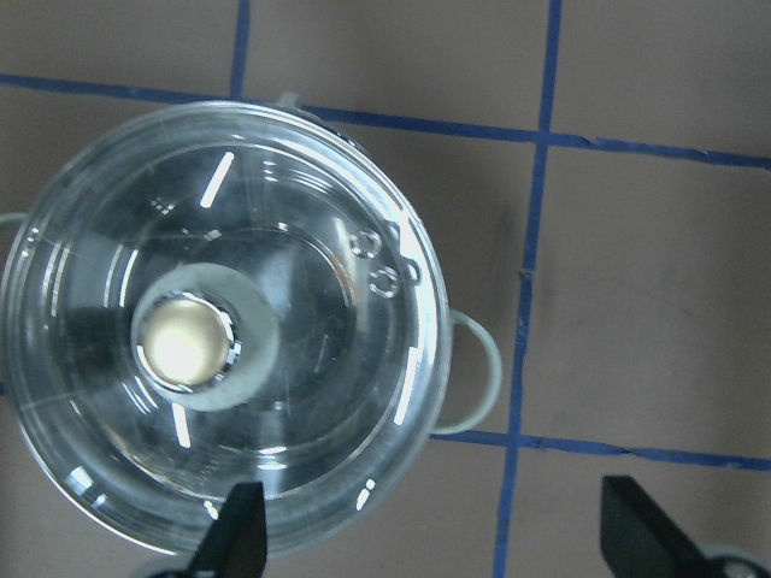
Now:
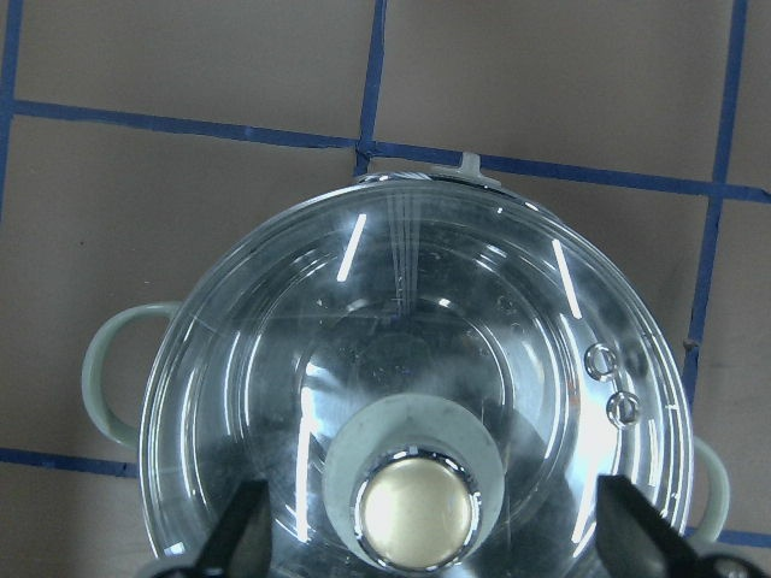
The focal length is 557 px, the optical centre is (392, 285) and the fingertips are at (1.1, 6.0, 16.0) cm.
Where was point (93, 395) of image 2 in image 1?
out of view
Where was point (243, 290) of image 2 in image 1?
[92, 199]
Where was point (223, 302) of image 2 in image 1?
[74, 207]
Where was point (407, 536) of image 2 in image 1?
[175, 356]
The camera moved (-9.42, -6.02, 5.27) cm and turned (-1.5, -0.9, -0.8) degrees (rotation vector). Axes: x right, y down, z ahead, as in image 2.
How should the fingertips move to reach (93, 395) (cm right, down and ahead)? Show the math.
Same point in image 1: out of view, so can't triangulate
Depth by eye ~ 25.8 cm
Right of the camera = (x - centre x) * depth / focal length = (93 - 392) * 25.8 / 557 = -13.8 cm
Down from the camera = (y - centre y) * depth / focal length = (395 - 285) * 25.8 / 557 = 5.1 cm
From the fingertips = (right, down, depth) - fingertips = (-13.8, 5.1, 25.8) - (1.1, 6.0, 16.0) = (-14.9, -0.9, 9.8) cm
Between the fingers? no
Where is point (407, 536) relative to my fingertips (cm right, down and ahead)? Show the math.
Same point in image 1: (175, 356)
Lens distortion: small
Without the rotation = (175, 356) rotated by (1.5, 0.9, 0.8) degrees = (185, 338)
Disparity in x = 185 - 407 = -222 px
Pixels from centre = 185 - 392 = -207 px
Depth = (focal length * move right - pixels from centre * move ahead) / disparity = (557 * (-9.42) - (-207) * 5.27) / (-222) = (-5246.94 - (-1090.89)) / (-222) = -4156.05 / (-222) = 18.7 cm
Right of the camera = (x - centre x) * depth / focal length = (407 - 392) * 18.7 / 557 = 0.5 cm
Down from the camera = (y - centre y) * depth / focal length = (536 - 285) * 18.7 / 557 = 8.4 cm
From the fingertips = (right, down, depth) - fingertips = (0.5, 8.4, 18.7) - (1.1, 6.0, 16.0) = (-0.6, 2.4, 2.7) cm
Between the fingers? no
